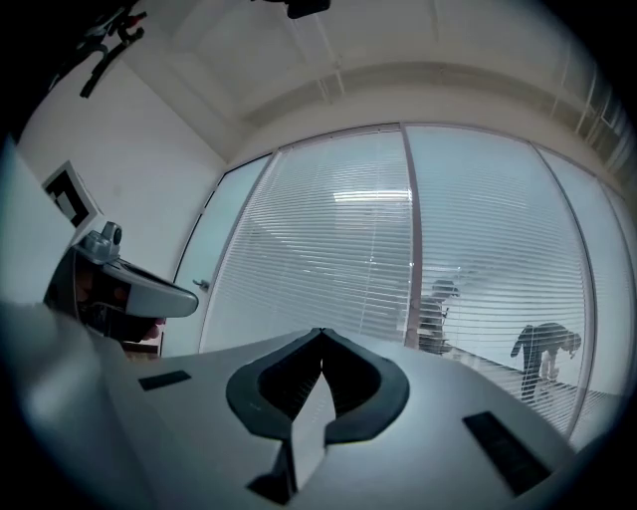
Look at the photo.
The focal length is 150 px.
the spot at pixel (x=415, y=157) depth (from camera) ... 63.6 centimeters.
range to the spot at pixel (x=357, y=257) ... 56.6 centimeters.
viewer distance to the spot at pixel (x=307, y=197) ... 81.5 centimeters.
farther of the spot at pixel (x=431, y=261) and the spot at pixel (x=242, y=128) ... The spot at pixel (x=242, y=128).
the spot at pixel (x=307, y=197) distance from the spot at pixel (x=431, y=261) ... 67.6 centimeters.
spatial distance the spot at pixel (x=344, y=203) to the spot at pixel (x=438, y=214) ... 40.9 centimeters.
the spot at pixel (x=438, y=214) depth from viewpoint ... 48.9 centimeters.
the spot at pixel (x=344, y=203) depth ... 69.4 centimeters.
